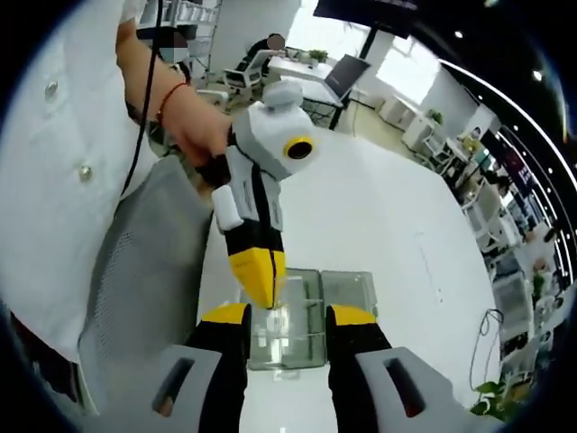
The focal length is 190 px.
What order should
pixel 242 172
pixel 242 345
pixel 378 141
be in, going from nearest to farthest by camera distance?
pixel 242 345, pixel 242 172, pixel 378 141

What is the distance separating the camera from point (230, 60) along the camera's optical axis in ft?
7.947

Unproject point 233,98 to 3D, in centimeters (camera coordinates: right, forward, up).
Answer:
(-79.2, 220.8, 171.4)

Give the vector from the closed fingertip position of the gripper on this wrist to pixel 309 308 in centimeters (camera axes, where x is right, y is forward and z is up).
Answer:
(3.2, 18.4, -9.4)

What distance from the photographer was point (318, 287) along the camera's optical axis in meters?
0.304

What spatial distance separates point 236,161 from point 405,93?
5.484 metres

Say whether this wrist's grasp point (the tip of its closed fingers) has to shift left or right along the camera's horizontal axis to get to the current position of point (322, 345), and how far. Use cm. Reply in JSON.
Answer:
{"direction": "right", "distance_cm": 4.7}

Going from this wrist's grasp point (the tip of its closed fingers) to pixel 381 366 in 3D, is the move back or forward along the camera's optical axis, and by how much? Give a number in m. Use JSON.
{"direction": "back", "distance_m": 0.080}

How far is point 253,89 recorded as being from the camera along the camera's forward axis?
258.3 cm

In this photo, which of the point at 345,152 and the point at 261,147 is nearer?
the point at 261,147

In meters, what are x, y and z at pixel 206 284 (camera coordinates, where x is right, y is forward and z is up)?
(-0.142, 0.291, -0.109)

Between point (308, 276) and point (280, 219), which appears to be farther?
point (308, 276)

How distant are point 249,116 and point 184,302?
29.4 centimetres

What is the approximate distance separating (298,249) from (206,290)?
0.633 feet

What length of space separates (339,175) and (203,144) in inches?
18.27

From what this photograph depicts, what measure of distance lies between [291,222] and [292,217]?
1.3 cm

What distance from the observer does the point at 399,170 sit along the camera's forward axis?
0.722m

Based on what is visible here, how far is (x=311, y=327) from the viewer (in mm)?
290

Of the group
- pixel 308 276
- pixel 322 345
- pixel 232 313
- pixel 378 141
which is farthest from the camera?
pixel 378 141

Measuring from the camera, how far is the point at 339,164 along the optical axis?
0.596m

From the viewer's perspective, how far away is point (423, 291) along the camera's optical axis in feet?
1.268

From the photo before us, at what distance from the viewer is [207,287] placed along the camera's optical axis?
11.37 inches

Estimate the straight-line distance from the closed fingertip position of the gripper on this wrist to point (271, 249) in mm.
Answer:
56

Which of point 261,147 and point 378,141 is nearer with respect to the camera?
point 261,147

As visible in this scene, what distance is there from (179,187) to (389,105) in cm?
485.5

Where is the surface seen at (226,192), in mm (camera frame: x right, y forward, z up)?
(-47, 136, 21)

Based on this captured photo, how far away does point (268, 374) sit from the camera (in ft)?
0.747
